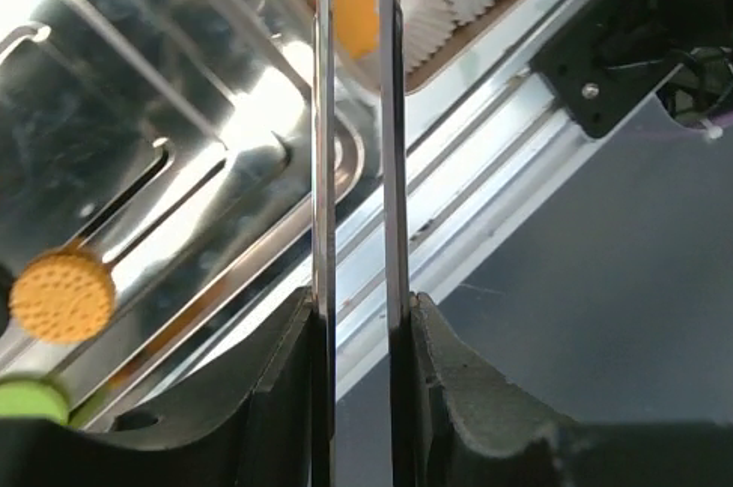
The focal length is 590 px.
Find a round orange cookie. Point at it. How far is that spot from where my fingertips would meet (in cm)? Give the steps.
Where the fingertips would meet: pixel (362, 298), depth ≈ 14.8 cm
Round orange cookie: pixel (62, 295), depth ≈ 29.7 cm
Forward = object depth − fingertip depth = 29.7 − 14.8 = 14.9 cm
Right of the fingertips ≈ -16.2 cm
Down from the fingertips ≈ 2.3 cm
Total distance = √(forward² + right² + down²) = √(14.9² + (-16.2)² + 2.3²) = 22.1 cm
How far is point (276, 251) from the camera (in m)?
0.330
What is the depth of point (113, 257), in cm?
31.0
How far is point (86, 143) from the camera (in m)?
0.286
